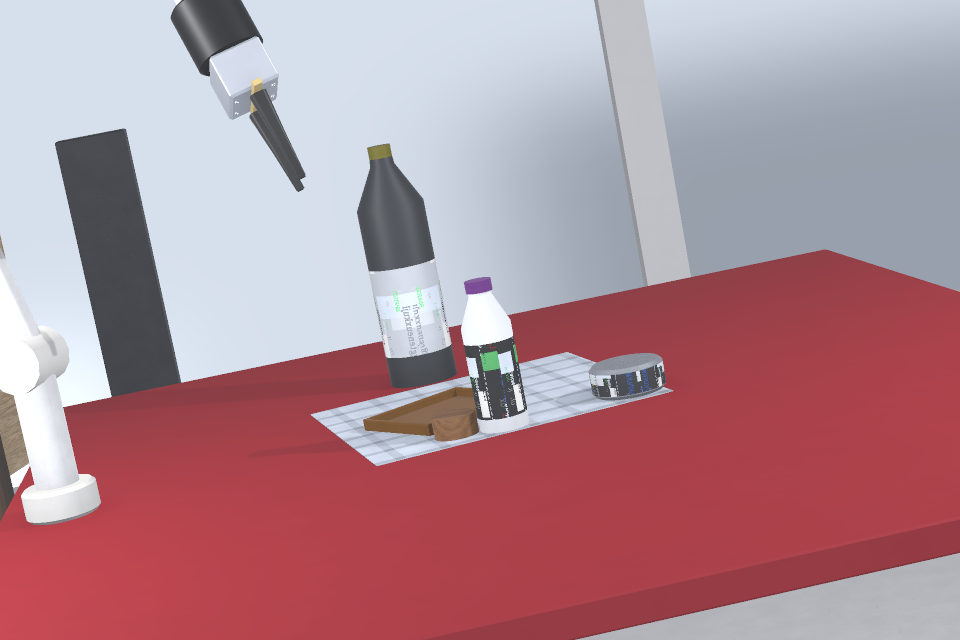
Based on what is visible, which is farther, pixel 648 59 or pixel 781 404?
pixel 648 59

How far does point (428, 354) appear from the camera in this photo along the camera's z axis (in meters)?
2.371

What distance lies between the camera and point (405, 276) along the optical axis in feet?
7.718

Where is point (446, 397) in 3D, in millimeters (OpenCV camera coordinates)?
(-41, 94, 2238)

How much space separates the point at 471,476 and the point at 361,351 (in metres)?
0.895

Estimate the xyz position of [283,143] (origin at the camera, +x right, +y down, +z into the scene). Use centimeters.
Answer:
(-19.8, -17.8, 185.5)

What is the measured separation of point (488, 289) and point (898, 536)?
27.26 inches

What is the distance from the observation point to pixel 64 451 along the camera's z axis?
2.006m

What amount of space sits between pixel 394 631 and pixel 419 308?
97.7 cm

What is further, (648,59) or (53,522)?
(648,59)

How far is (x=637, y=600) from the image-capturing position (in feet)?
4.627

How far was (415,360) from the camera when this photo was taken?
7.776 ft

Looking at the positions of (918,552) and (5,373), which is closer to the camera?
(918,552)

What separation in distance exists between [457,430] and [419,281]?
379mm

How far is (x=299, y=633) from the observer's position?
145.8cm

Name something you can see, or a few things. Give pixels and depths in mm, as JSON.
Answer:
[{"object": "can", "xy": [627, 376], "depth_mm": 2059}, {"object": "bottle", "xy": [404, 276], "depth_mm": 2352}]

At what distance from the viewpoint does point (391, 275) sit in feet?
7.723

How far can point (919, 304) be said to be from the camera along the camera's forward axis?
2.289 meters
